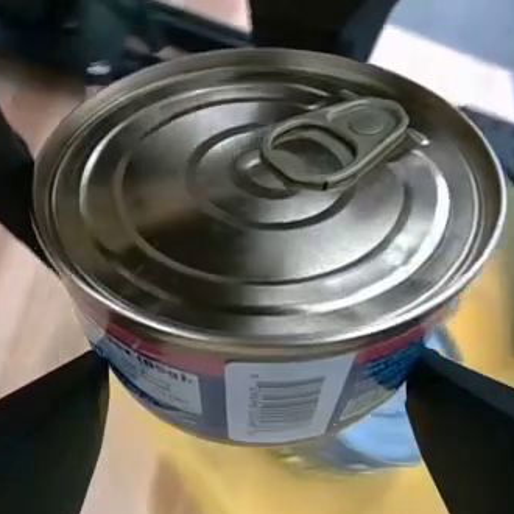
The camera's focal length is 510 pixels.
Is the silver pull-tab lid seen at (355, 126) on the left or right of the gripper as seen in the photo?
I'd say right.
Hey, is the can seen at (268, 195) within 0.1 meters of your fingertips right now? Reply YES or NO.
YES
